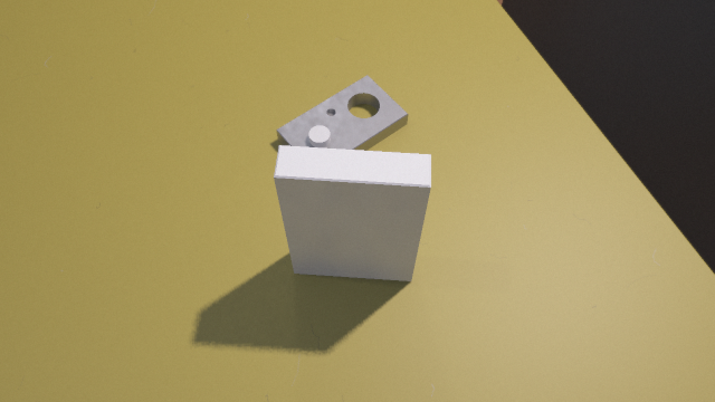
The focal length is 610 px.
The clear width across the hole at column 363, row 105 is 2.3 centimeters.
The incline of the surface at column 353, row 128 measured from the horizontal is 0 degrees.
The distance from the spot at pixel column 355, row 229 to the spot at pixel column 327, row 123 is 12.4 centimeters.
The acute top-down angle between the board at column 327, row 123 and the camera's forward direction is 51 degrees.
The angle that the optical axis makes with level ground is 60 degrees.
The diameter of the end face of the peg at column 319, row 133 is 1.4 centimeters.
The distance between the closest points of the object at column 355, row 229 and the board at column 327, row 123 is 4.8 centimeters.
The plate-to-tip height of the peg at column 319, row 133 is 0.6 centimeters.
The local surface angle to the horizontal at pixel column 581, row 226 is 0 degrees.
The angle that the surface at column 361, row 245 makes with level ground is 90 degrees.
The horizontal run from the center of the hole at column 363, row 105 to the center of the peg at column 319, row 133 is 4.2 centimeters.
